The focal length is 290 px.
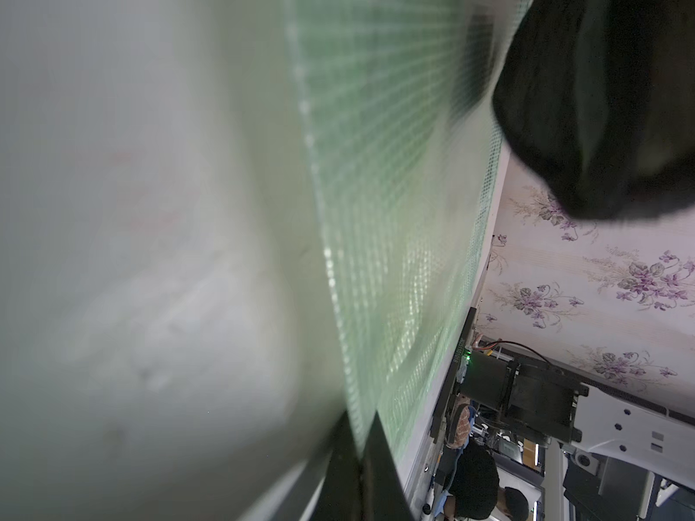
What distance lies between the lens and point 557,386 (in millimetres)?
368

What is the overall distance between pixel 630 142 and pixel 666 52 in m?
0.020

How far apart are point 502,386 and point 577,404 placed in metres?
0.085

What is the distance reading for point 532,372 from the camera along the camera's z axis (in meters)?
0.385

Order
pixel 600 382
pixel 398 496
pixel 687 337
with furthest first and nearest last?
pixel 600 382
pixel 687 337
pixel 398 496

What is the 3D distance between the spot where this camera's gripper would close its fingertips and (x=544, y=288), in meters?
0.700

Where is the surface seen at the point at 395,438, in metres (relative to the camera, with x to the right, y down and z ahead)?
(0.029, 0.098, 0.170)

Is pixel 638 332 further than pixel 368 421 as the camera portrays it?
Yes

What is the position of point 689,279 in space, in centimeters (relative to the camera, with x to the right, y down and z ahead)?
(62.7, 3.3, 49.7)

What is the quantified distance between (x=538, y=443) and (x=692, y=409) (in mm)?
555

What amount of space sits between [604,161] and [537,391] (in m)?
0.393

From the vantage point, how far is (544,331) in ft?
2.253

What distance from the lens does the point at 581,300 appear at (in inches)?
24.03

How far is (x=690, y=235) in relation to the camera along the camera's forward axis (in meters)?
0.469

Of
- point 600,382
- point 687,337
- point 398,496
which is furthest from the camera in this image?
point 600,382

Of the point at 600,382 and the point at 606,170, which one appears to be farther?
the point at 600,382

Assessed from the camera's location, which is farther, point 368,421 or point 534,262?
point 534,262

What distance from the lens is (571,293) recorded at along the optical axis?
2.011 feet

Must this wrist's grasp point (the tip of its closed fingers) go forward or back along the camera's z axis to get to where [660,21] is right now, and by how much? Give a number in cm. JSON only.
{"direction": "back", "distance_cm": 2.9}

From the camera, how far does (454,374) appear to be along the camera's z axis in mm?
378

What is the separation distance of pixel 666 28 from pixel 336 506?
0.423 feet

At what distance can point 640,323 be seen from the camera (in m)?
0.571

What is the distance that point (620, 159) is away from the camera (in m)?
0.076

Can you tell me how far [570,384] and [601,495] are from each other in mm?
601

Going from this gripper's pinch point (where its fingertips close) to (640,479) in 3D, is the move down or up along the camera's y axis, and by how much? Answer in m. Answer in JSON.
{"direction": "down", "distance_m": 0.380}

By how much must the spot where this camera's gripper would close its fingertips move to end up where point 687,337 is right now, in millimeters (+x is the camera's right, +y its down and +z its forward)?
(671, 94, 445)

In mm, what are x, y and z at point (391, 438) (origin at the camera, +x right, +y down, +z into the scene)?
(24, 90, 157)
